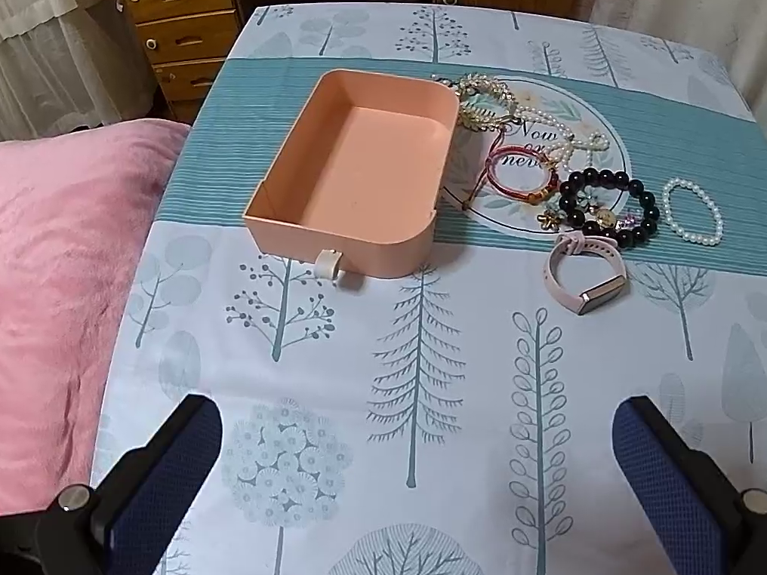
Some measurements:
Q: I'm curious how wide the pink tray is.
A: Approximately 0.135 metres.
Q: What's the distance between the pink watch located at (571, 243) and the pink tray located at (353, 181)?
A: Roughly 0.186 metres in a straight line.
